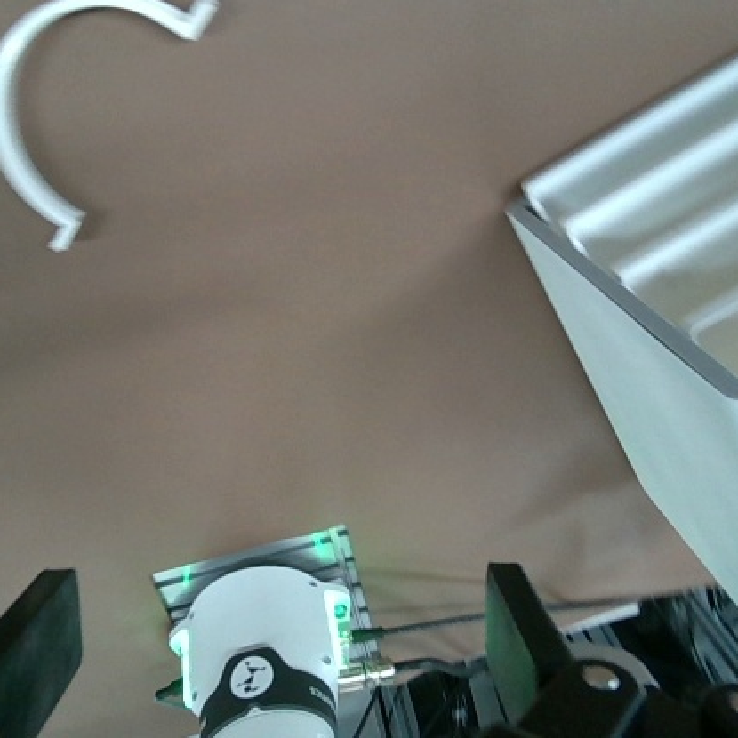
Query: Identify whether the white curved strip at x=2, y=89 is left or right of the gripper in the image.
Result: My answer: left.
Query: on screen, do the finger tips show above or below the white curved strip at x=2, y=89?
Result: In the camera image, the finger tips are below the white curved strip at x=2, y=89.
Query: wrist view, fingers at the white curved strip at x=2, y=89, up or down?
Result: Shift up.
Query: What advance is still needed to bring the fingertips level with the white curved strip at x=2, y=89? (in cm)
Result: 28.9 centimetres ahead.
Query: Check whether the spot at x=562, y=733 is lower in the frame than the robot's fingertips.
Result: Yes.
